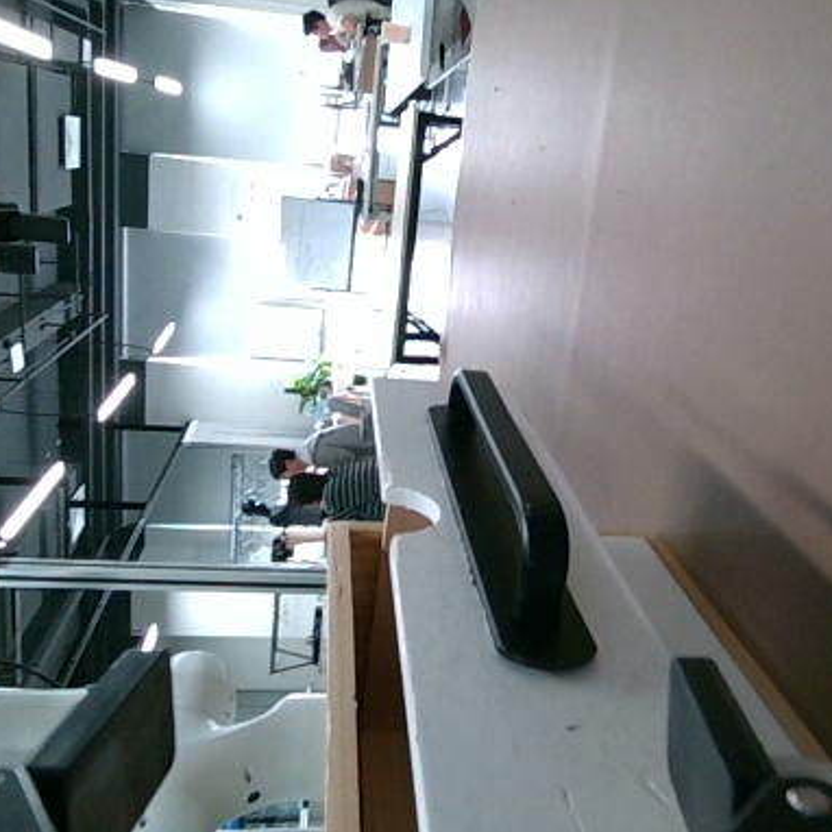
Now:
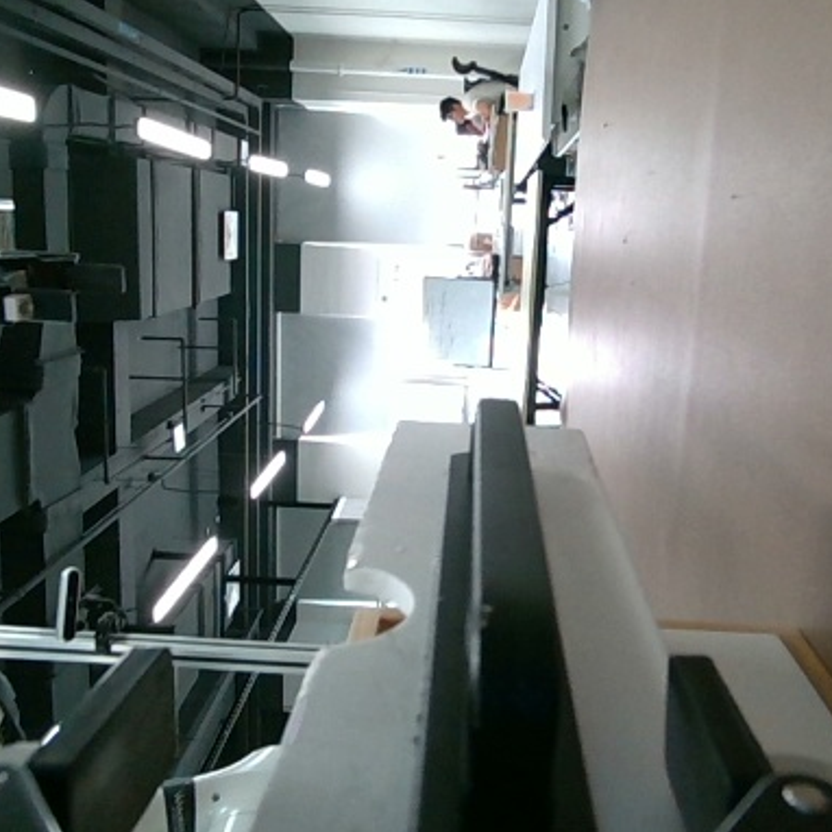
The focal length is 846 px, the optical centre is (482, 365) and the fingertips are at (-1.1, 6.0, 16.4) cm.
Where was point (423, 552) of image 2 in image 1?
[432, 476]
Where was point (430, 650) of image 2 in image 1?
[464, 536]
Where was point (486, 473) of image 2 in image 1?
[489, 425]
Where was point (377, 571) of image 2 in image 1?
[406, 490]
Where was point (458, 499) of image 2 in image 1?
[445, 441]
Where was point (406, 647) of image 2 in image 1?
[447, 536]
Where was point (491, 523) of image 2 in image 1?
[506, 457]
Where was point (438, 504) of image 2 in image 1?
[430, 443]
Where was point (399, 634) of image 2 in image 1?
[439, 529]
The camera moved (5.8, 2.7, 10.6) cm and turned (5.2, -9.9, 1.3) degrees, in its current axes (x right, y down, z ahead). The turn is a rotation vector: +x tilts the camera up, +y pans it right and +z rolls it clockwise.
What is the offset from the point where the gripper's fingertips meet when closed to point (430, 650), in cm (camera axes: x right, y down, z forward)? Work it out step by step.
In image 1: (464, 536)
Lens distortion: small
With the camera's turn undone = (464, 536) rotated by (-5.2, 9.9, -1.3) degrees = (618, 619)
Shift in x = 618 - 430 = 188 px
Pixels from centre = 618 - 482 = 136 px
Depth = (focal length × move right - pixels from centre × move ahead) / shift = (846 × 5.8 - 136 × 10.6) / 188 = (4906.8 - 1441.6) / 188 = 3465.2 / 188 = 18.4 cm
Right of the camera = (x - centre x) × depth / focal length = (430 - 482) × 18.4 / 846 = -1.1 cm
Down from the camera = (y - centre y) × depth / focal length = (650 - 365) × 18.4 / 846 = 6.2 cm
Offset = (right, down, depth) - fingertips = (-1.1, 6.2, 18.4) - (-1.1, 6.0, 16.4) = (0.0, 0.2, 2.0) cm
Between the fingers? no
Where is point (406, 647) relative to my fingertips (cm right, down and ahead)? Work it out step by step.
In image 1: (447, 536)
Lens distortion: small
With the camera's turn undone = (447, 536) rotated by (-5.2, 9.9, -1.3) degrees = (600, 619)
Shift in x = 600 - 406 = 194 px
Pixels from centre = 600 - 482 = 118 px
Depth = (focal length × move right - pixels from centre × move ahead) / shift = (846 × 5.8 - 118 × 10.6) / 194 = (4906.8 - 1250.8) / 194 = 3656 / 194 = 18.8 cm
Right of the camera = (x - centre x) × depth / focal length = (406 - 482) × 18.8 / 846 = -1.7 cm
Down from the camera = (y - centre y) × depth / focal length = (647 - 365) × 18.8 / 846 = 6.3 cm
Offset = (right, down, depth) - fingertips = (-1.7, 6.3, 18.8) - (-1.1, 6.0, 16.4) = (-0.6, 0.3, 2.4) cm
Between the fingers? no
